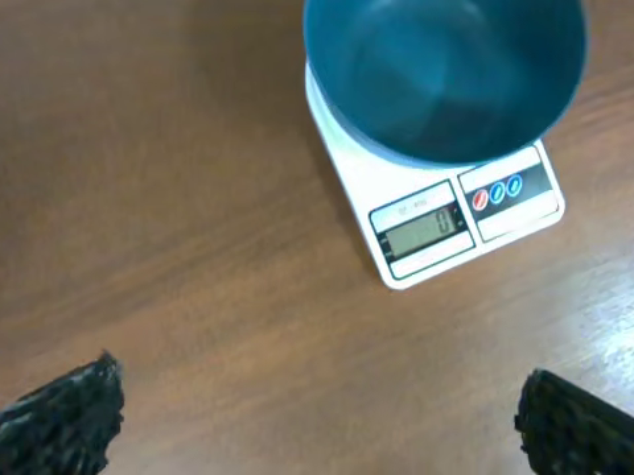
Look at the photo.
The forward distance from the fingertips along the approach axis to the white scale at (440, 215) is 8.8 in.
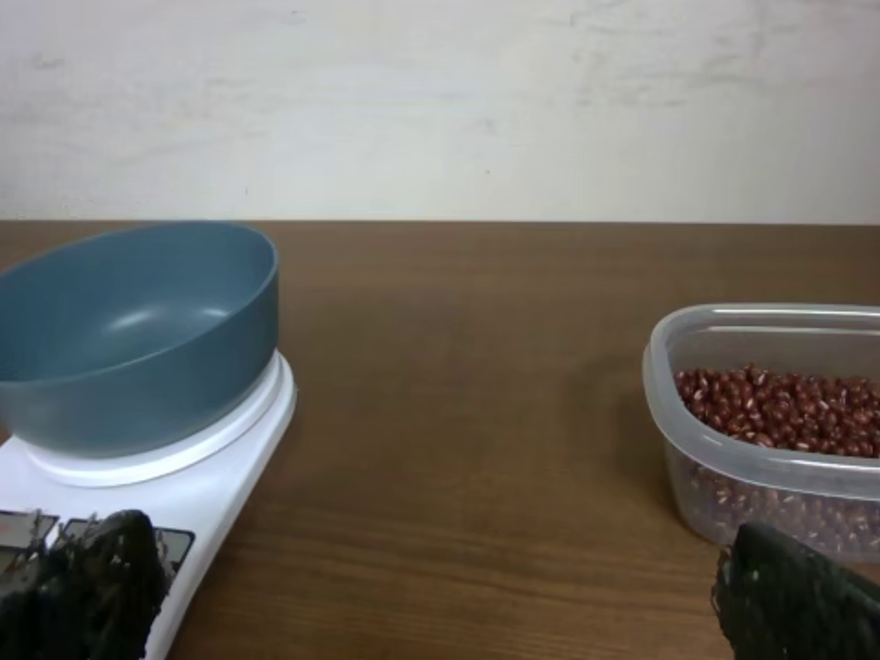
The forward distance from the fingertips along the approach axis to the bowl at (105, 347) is 10.0 in.
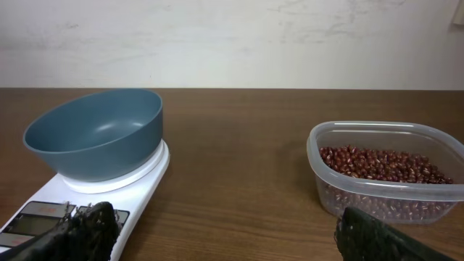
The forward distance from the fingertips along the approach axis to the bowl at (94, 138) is 10.0 in.
